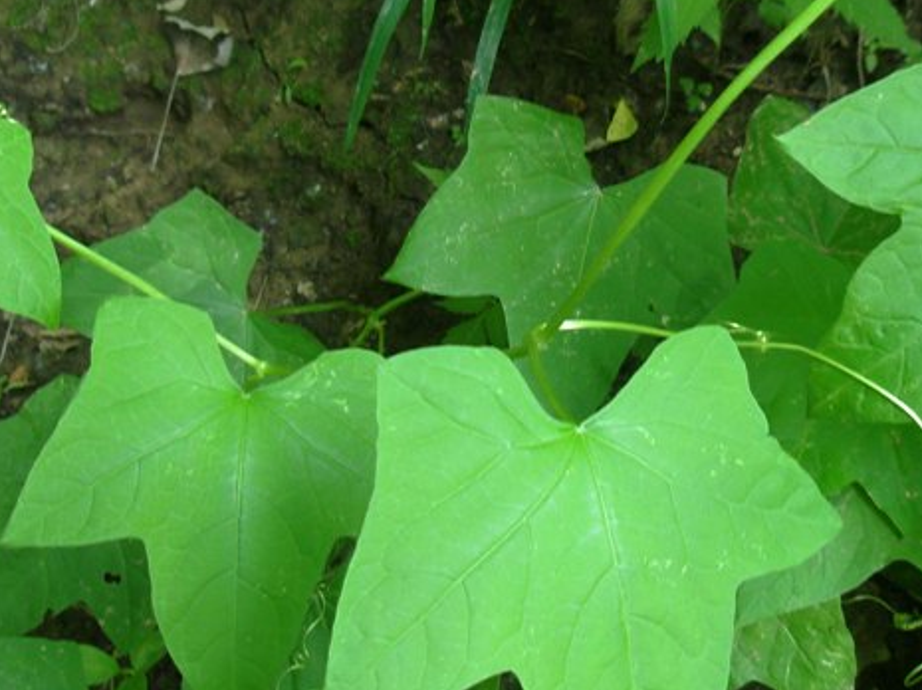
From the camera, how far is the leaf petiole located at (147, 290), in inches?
It's 18.7in away.
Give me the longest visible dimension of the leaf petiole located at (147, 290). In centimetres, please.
8.1cm.
